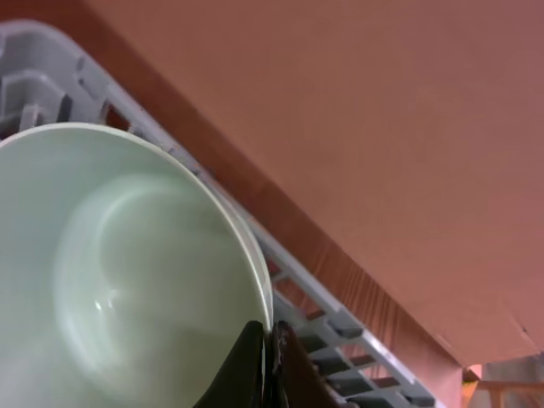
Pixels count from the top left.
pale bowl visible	YES.
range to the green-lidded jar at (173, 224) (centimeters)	Not visible.
